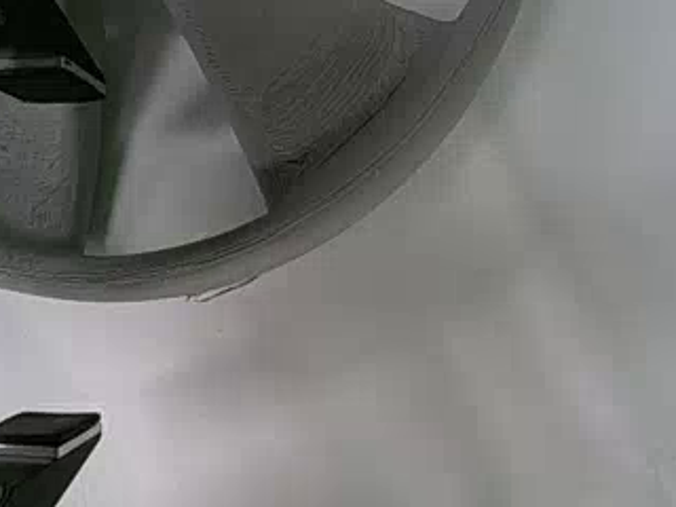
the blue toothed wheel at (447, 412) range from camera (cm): Not found
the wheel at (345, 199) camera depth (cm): 14.0
